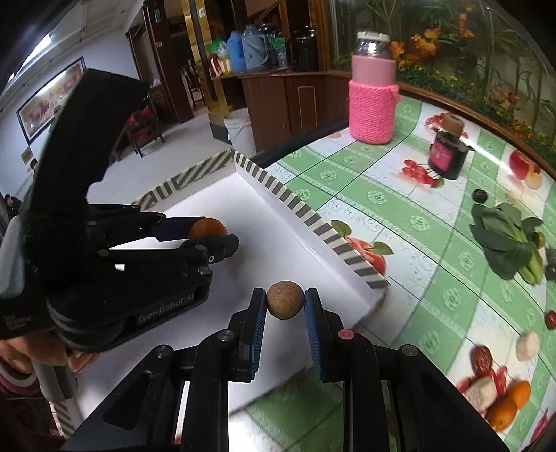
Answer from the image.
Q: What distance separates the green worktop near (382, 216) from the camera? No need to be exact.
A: 8 inches.
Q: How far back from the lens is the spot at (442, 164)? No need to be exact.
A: 9 inches.
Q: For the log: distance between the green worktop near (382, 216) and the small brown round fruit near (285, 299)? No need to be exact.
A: 6 inches.
